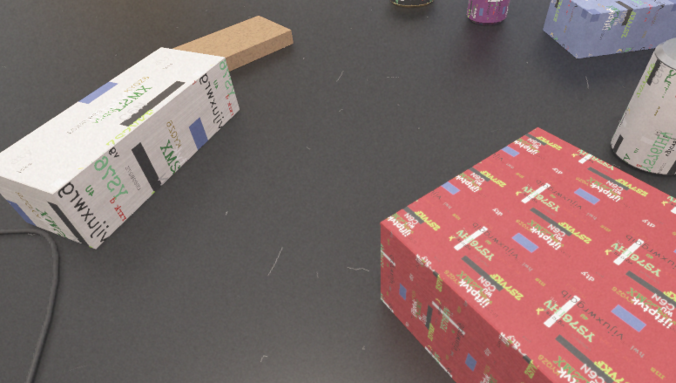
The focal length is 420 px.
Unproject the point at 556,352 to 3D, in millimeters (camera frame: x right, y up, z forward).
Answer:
(105, -77, 198)

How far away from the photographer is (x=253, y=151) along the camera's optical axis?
0.482 meters

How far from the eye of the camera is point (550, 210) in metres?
0.261

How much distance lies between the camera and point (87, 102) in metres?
0.442

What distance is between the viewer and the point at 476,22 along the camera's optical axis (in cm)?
67.7

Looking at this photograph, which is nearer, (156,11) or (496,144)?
(496,144)

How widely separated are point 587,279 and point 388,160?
0.834ft

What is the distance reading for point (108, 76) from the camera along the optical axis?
0.643 m

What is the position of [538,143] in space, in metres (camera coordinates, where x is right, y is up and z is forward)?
(0.150, 0.036, 0.309)

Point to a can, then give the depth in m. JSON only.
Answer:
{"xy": [668, 110], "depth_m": 0.363}

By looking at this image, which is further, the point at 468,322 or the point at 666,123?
the point at 666,123

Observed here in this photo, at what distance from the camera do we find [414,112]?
1.687ft

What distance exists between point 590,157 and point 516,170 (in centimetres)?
5.5

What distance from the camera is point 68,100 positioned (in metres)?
0.598

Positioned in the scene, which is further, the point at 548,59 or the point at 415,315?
the point at 548,59

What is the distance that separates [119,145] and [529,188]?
0.352 meters

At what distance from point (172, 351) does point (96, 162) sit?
0.591 feet

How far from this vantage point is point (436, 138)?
47.4 cm

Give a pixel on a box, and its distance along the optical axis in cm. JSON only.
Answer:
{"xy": [620, 17], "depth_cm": 54.1}
